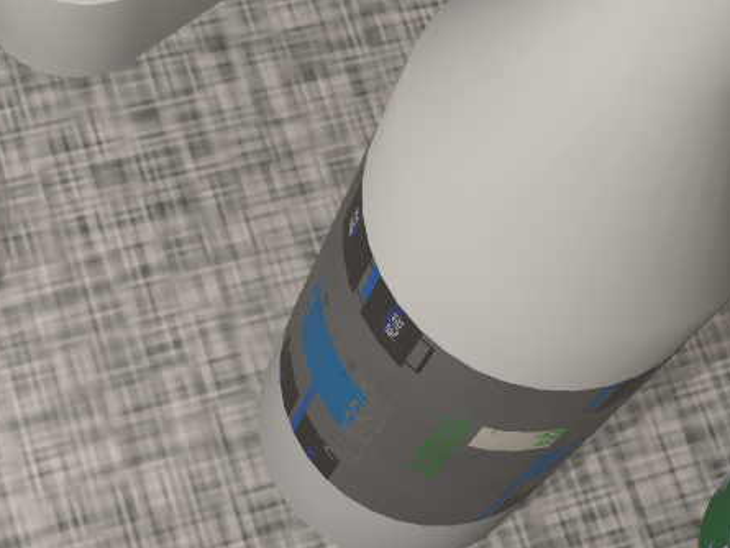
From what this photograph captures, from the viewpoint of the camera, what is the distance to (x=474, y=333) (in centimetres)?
37.9

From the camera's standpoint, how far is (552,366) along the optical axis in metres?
0.381

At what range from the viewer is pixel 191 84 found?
0.569 metres

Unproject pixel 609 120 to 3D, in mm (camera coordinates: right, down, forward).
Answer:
(40, -25, 329)

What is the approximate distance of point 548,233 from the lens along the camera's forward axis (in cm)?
34.8

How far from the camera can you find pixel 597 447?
1.816ft

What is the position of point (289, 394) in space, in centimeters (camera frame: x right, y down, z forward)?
(-1.8, 2.9, 49.1)

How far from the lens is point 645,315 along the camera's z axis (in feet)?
1.180

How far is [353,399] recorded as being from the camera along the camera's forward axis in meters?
0.446

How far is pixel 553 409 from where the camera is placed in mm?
406

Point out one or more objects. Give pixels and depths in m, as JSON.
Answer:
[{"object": "bottle", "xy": [588, 155], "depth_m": 0.335}]
